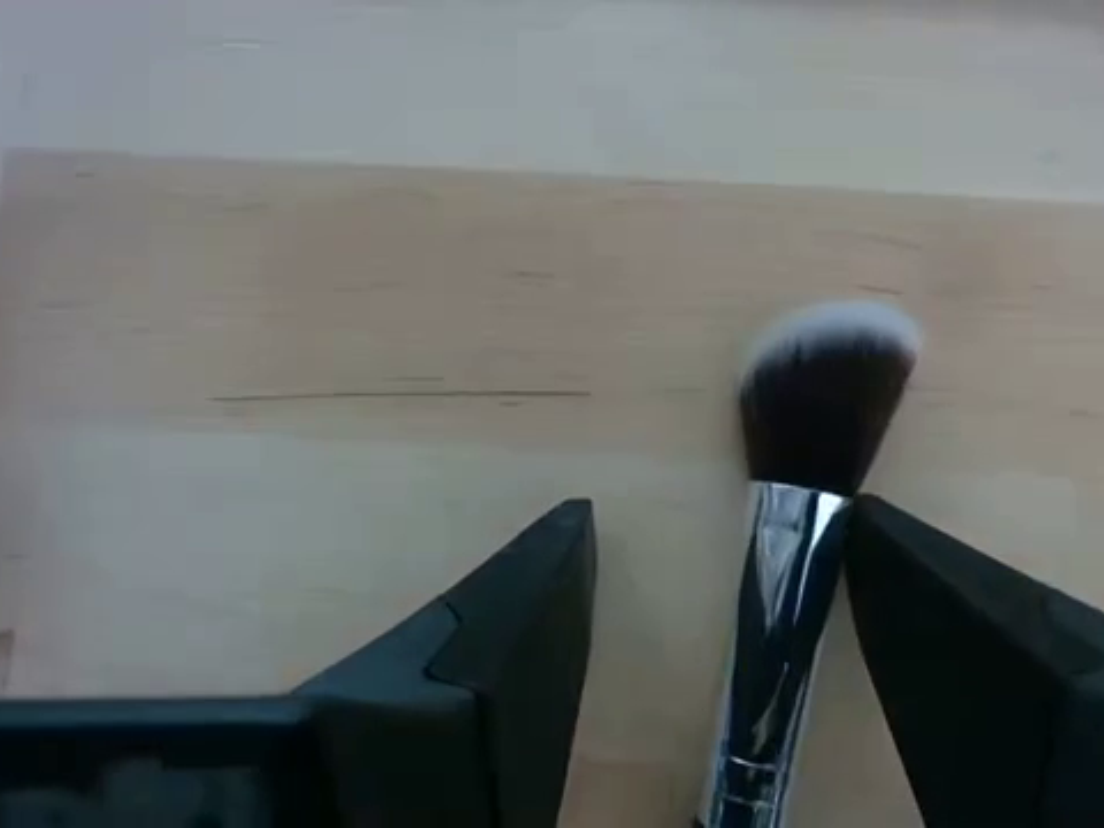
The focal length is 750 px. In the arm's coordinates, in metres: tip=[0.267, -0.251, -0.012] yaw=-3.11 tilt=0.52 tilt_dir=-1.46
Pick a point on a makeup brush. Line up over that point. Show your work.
Makeup brush: pixel (831, 359)
Spot straight below the gripper: (733, 533)
Gap right in the picture ≈ 0.014 m
Gap up in the picture ≈ 0.024 m
Picture right, in the arm's axes = (cos(yaw), sin(yaw)) = (cos(-3.11), sin(-3.11)) = (-1.000, -0.032)
Picture up, in the arm's axes = (-sin(yaw), cos(yaw)) = (0.032, -1.000)
Move = gap right * picture right + gap up * picture up = 0.014 * (-1.000, -0.032) + 0.024 * (0.032, -1.000) = (-0.013, -0.024) m
New position = tip + move = (0.267, -0.251) + (-0.013, -0.024) = (0.254, -0.275) m
Distance to move = sqrt((-0.013)^2 + (-0.024)^2) = 0.027 m
Lined up already (within 0.02 m)? 0.027 >= 0.02, so no
